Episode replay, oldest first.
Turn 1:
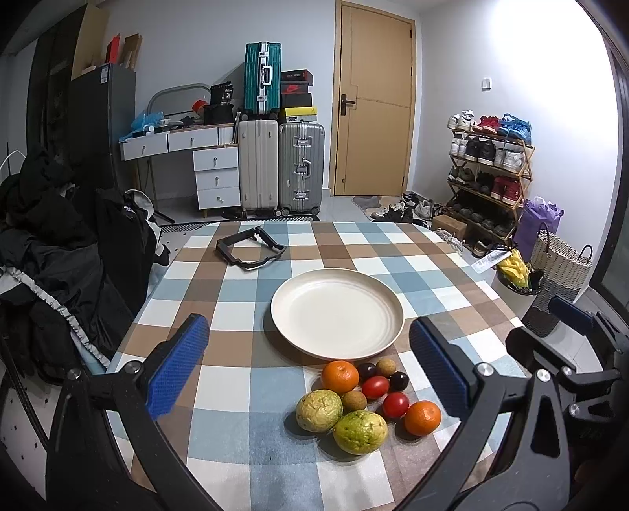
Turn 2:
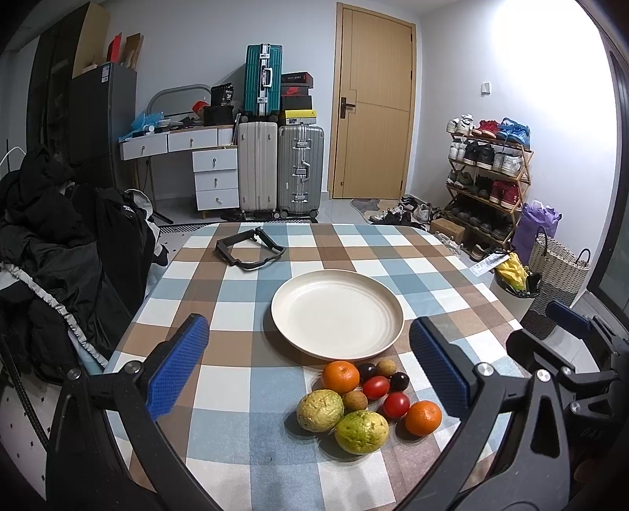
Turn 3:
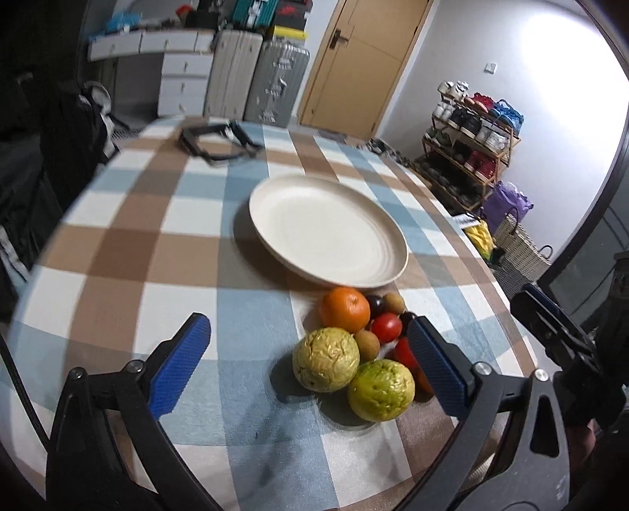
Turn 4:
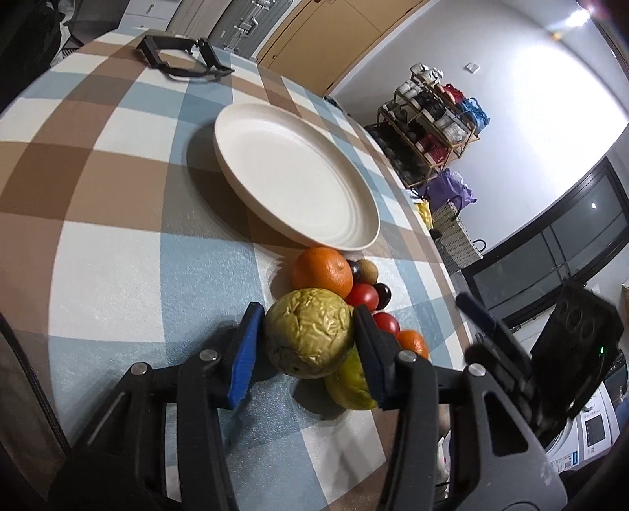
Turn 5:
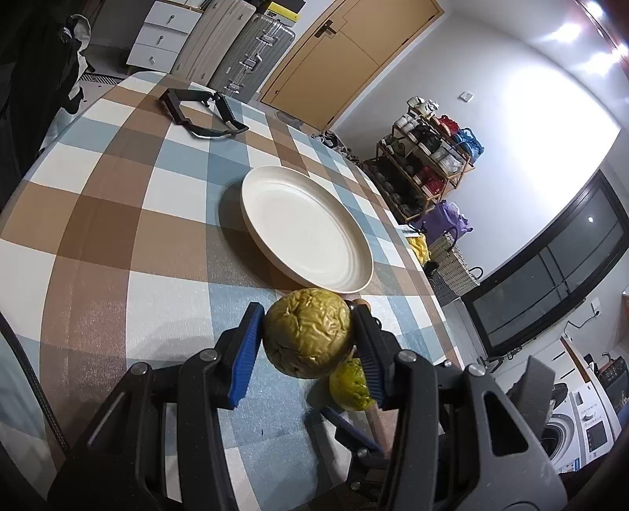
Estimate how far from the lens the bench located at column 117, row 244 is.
Roughly 14 cm.
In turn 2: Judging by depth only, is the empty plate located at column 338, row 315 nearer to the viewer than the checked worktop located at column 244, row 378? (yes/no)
No.
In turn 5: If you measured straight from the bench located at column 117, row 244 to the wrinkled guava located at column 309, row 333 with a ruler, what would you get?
Roughly 16 cm.
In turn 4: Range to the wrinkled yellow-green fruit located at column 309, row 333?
Roughly 10 cm.
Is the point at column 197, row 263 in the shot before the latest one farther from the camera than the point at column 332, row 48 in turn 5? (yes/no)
No.
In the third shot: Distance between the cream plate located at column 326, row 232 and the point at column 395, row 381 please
Roughly 20 cm.
